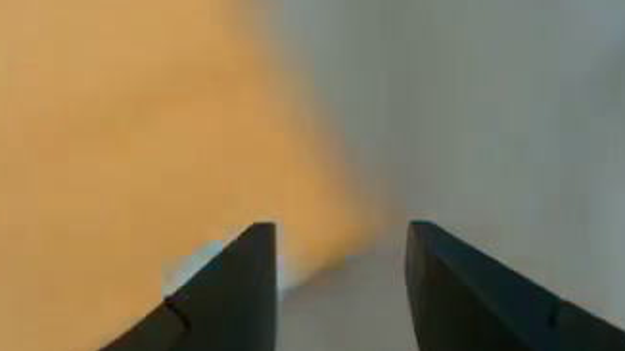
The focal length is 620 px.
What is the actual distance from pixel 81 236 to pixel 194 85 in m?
0.053

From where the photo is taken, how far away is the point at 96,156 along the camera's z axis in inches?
6.56

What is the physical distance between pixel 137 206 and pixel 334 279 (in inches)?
2.23

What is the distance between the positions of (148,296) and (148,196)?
2.6cm

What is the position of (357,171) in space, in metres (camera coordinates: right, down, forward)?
(0.013, -0.001, 0.182)

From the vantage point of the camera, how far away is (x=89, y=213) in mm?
162

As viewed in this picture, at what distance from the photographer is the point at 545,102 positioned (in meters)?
0.204

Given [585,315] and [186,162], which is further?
[186,162]

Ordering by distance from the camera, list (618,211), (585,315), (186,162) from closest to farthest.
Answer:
1. (585,315)
2. (186,162)
3. (618,211)

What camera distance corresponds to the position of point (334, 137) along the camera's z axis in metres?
0.184

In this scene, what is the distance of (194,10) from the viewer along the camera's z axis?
0.187m

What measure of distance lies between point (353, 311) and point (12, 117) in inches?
4.19

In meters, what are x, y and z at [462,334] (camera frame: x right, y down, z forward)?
(0.019, 0.021, 0.082)

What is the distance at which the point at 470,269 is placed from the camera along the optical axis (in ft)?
0.283

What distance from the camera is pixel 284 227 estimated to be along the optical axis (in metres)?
0.172

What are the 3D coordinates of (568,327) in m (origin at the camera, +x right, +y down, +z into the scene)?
(0.028, 0.017, 0.070)

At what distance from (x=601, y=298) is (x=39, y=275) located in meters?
0.157

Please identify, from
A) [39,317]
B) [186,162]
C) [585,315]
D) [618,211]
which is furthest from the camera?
[618,211]

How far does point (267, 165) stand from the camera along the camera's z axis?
0.176 m

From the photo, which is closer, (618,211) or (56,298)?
(56,298)

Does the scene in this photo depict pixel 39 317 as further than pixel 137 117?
No

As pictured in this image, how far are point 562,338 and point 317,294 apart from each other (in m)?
0.106

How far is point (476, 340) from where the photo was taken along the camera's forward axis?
78 millimetres
